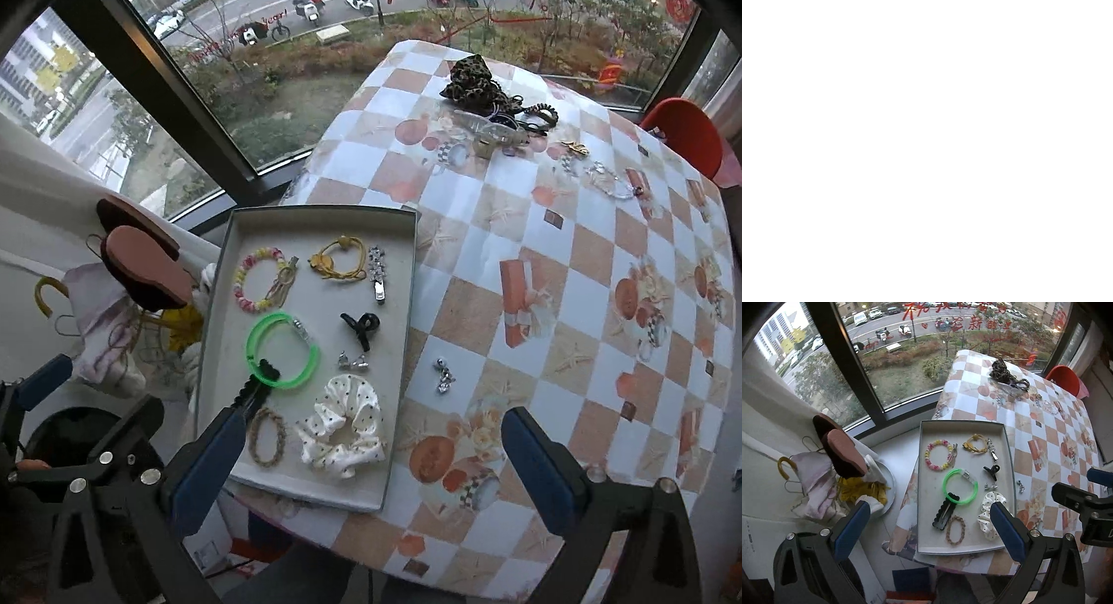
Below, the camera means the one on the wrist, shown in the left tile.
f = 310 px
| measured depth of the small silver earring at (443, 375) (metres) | 0.288 |
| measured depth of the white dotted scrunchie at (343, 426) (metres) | 0.266 |
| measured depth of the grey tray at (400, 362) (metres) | 0.292 |
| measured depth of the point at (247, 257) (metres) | 0.333 |
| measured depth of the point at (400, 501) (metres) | 0.262 |
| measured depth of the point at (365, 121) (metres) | 0.374 |
